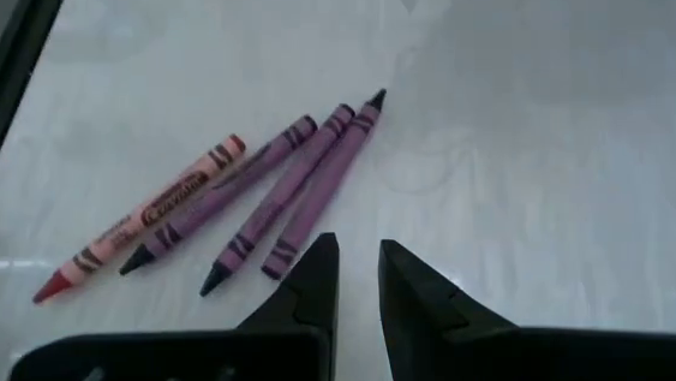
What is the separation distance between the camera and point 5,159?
6.93 inches

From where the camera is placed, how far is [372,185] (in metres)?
0.188

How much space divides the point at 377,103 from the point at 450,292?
12.5 centimetres

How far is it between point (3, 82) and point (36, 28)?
0.035m

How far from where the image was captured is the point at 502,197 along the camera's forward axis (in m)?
0.190

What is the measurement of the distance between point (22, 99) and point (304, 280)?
200 millimetres

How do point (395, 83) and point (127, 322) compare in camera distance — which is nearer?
point (127, 322)

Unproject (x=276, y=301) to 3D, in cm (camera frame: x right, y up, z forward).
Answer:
(-1.1, -1.9, 6.8)

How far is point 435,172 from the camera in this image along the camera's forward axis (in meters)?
0.193

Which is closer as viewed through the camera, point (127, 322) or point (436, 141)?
point (127, 322)

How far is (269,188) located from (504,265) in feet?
0.363

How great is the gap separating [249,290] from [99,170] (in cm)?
9.5

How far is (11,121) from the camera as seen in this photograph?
183mm

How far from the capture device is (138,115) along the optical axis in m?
0.194

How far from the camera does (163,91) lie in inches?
7.86

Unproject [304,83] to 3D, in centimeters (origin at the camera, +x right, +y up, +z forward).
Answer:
(-1.8, 5.6, 20.4)

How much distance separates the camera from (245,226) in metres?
0.158

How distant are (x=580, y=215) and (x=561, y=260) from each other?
25 mm

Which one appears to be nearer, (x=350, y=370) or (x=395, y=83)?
(x=350, y=370)

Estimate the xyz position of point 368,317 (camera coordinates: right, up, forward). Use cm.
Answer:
(1.2, -5.3, 16.2)

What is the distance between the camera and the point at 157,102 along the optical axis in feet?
0.646
